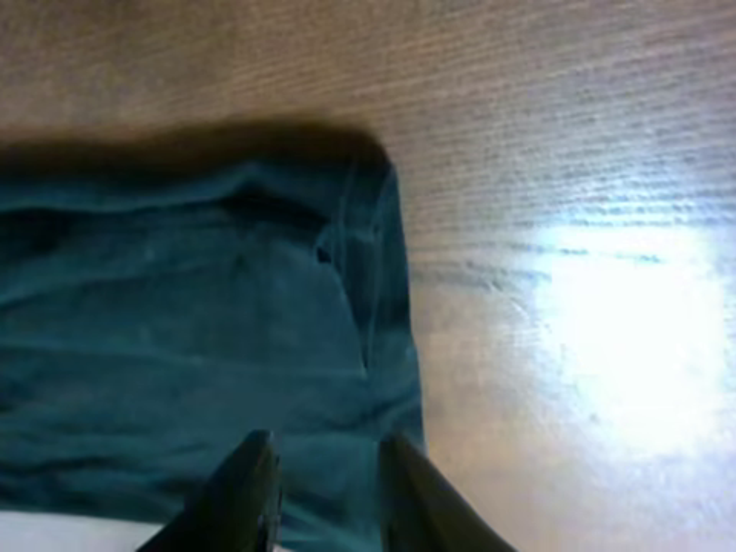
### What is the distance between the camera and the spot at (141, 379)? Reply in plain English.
The z-distance from the camera to the spot at (141, 379) is 20.3cm.

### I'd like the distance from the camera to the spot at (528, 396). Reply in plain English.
The camera is separated from the spot at (528, 396) by 20.1cm.

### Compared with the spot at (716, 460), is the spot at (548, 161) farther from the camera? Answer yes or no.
no

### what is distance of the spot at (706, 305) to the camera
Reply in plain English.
The depth of the spot at (706, 305) is 17.5cm.

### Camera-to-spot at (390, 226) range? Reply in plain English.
In this image, the depth of the spot at (390, 226) is roughly 16.0cm.

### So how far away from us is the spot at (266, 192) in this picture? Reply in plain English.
The spot at (266, 192) sits 15.2cm from the camera.

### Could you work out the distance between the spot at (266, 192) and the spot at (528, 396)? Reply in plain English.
In the real scene, the spot at (266, 192) and the spot at (528, 396) are separated by 12.9cm, point to point.

